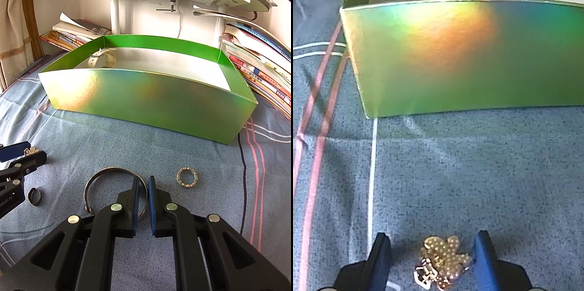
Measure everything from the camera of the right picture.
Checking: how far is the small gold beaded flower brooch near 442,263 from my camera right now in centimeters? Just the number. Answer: 12.0
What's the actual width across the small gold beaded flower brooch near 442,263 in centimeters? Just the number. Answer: 2.1
